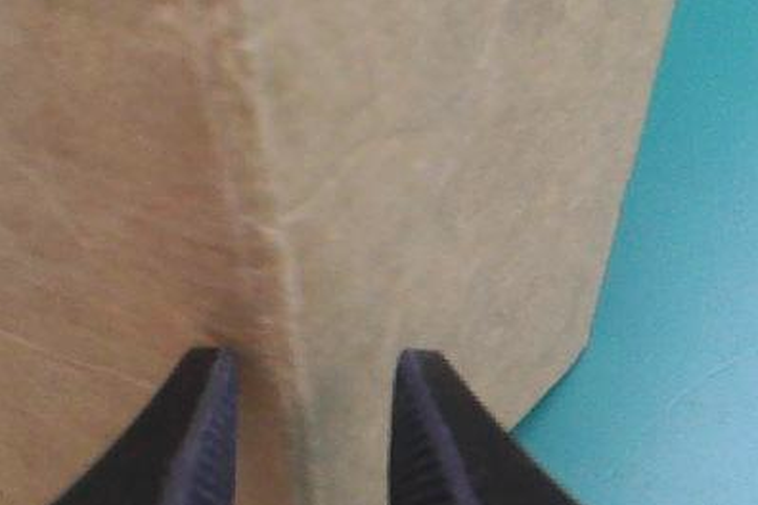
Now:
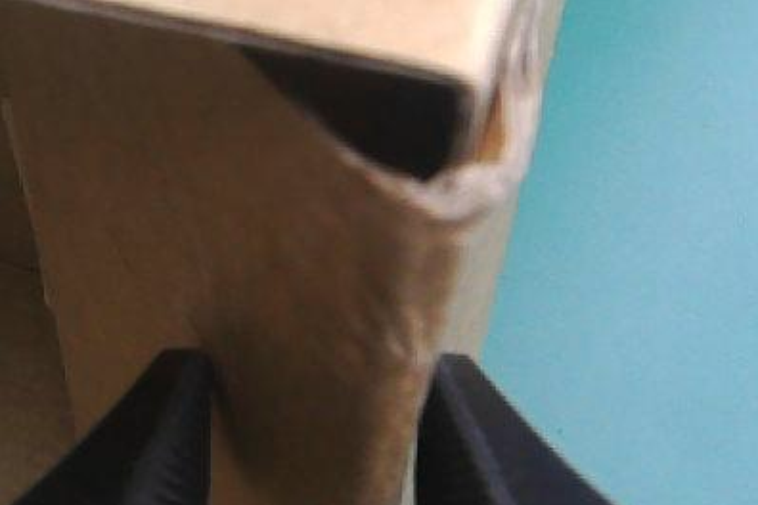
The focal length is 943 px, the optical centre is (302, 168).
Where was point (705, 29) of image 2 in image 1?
out of view
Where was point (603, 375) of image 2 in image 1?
out of view
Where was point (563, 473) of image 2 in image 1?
on the gripper
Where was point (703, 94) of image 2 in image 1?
out of view
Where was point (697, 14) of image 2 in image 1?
out of view
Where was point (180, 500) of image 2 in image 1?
on the gripper
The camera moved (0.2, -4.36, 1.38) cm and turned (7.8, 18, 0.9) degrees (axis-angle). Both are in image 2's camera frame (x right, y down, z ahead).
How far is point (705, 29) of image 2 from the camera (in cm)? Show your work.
Match in image 1: out of view, so can't triangulate
Depth ~ 36.9 cm
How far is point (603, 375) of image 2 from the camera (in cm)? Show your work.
Match in image 1: out of view, so can't triangulate
Depth ~ 27.9 cm
